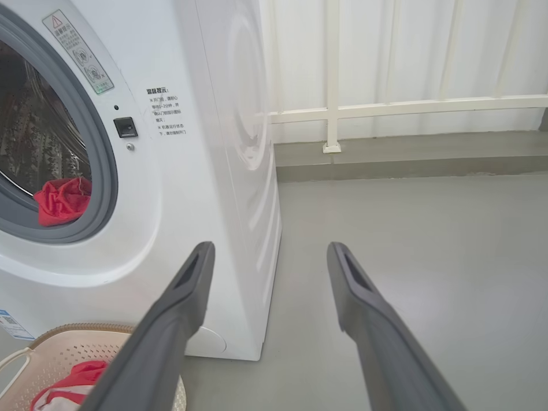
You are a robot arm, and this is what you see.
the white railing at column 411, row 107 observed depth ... 47.2 inches.
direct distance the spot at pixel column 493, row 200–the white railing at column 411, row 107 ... 18.8 inches.
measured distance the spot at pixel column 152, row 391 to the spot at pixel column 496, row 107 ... 58.0 inches.
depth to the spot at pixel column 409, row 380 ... 2.3 inches.
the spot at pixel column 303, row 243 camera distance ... 34.8 inches.
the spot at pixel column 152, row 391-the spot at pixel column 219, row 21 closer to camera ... The spot at pixel column 152, row 391.
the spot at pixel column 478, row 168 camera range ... 44.1 inches.
